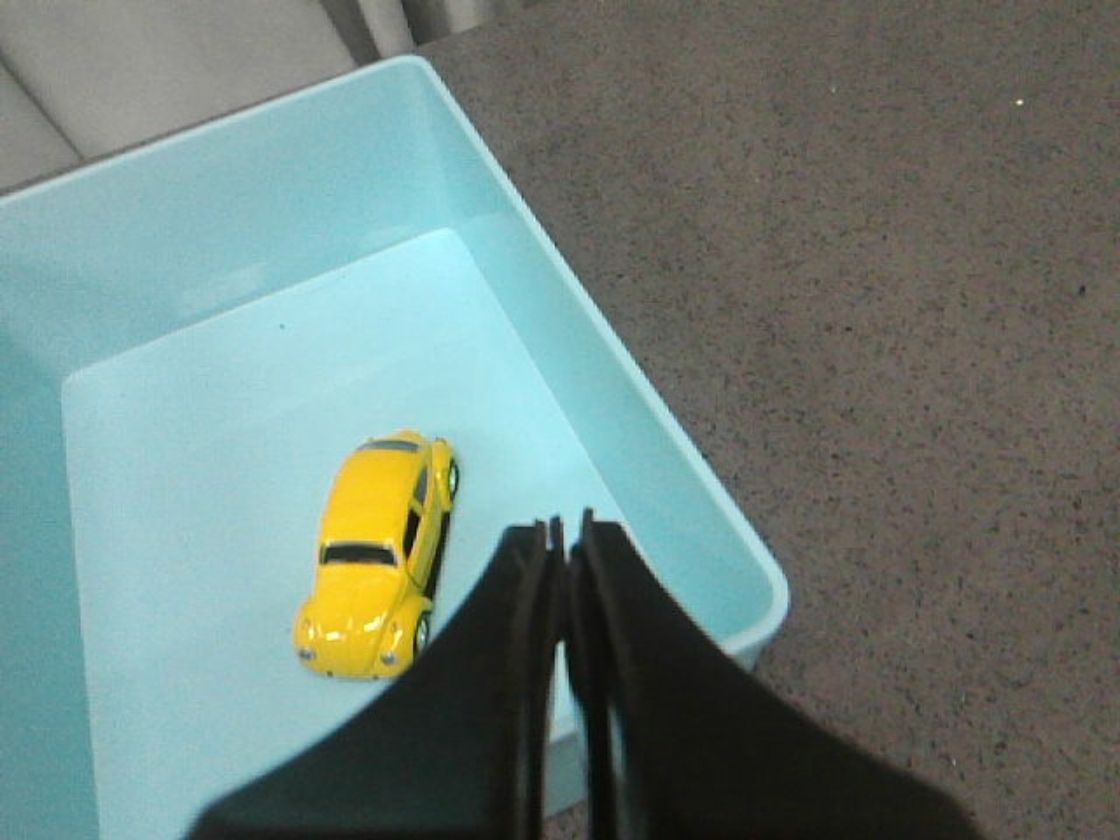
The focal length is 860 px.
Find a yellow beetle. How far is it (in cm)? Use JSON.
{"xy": [363, 620], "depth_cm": 31.3}
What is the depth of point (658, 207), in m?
0.468
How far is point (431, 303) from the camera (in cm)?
44.2
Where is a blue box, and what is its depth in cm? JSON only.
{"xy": [312, 272], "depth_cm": 46.1}
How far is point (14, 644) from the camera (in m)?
0.305
